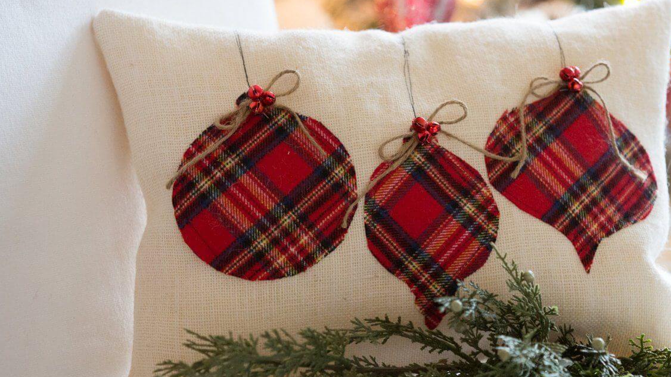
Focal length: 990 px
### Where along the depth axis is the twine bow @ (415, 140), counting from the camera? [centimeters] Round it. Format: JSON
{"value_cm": 78}

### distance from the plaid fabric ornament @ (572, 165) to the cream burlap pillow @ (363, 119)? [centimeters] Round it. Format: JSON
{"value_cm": 17}

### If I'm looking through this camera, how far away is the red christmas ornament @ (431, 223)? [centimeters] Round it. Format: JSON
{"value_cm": 77}

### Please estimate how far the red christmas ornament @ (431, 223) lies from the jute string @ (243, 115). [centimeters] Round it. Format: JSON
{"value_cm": 17}

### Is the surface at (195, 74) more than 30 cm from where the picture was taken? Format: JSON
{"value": true}

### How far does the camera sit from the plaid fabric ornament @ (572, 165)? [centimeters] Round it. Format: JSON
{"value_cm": 79}

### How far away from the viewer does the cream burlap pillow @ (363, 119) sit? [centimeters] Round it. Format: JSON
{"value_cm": 77}

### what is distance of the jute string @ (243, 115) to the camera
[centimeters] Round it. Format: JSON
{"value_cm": 76}

